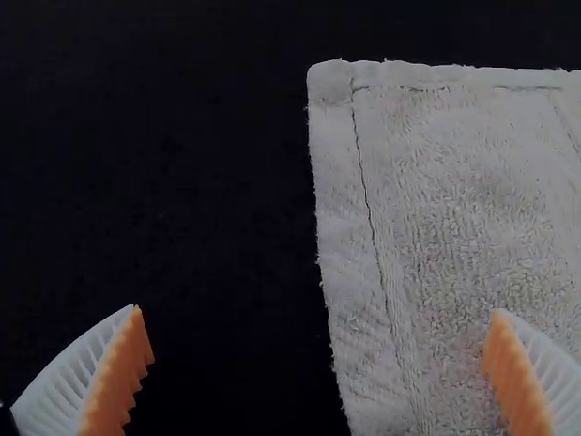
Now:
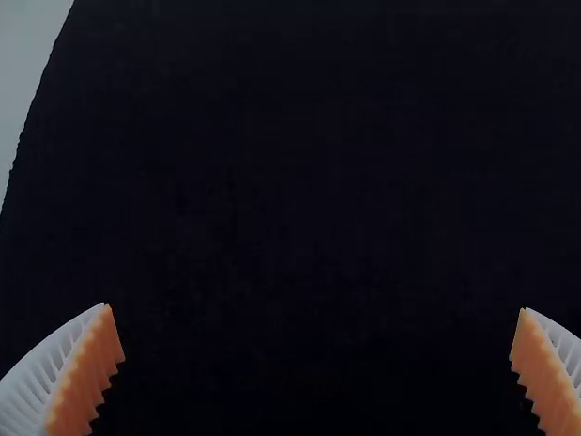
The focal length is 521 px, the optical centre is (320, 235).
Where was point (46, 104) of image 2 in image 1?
out of view
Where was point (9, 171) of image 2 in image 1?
out of view
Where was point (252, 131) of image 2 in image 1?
[120, 158]
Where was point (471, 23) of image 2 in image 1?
out of view
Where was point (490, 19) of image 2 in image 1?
out of view
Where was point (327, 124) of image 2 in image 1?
[270, 130]
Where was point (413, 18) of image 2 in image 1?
out of view
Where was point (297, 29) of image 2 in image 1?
out of view
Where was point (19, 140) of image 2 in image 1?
out of view
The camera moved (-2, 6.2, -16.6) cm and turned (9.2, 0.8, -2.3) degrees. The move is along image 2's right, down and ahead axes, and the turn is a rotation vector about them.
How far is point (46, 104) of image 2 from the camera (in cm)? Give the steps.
Same point in image 1: out of view, so can't triangulate
Depth ≈ 33.4 cm
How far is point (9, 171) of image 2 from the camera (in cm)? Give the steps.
Same point in image 1: out of view, so can't triangulate
Depth ≈ 28.9 cm
